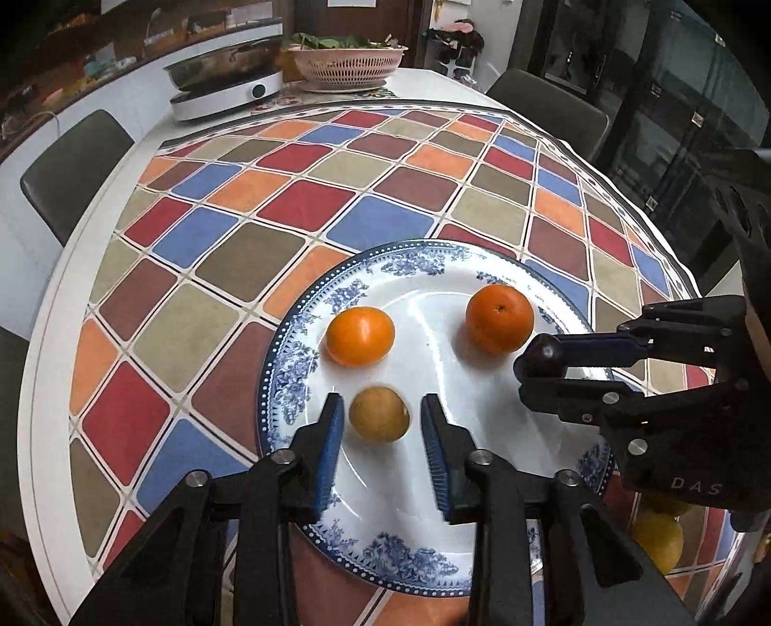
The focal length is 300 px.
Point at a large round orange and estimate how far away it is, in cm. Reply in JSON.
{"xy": [360, 335], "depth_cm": 14.6}
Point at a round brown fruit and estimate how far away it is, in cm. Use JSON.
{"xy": [378, 416], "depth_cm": 11.7}
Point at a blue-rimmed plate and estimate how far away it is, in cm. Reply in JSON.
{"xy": [384, 529], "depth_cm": 11.5}
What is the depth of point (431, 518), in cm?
12.2
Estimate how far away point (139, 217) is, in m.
0.23
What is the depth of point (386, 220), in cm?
23.5
